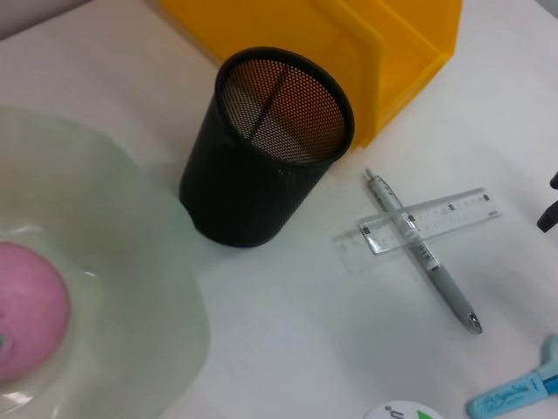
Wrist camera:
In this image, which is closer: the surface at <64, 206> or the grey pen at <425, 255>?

the surface at <64, 206>

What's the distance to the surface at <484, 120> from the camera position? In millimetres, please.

523 millimetres

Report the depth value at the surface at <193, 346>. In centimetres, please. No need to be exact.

27 centimetres

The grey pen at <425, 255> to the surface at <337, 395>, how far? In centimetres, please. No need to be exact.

13 centimetres

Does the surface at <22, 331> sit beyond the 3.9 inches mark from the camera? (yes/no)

yes

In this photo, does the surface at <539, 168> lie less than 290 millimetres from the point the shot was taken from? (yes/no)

no

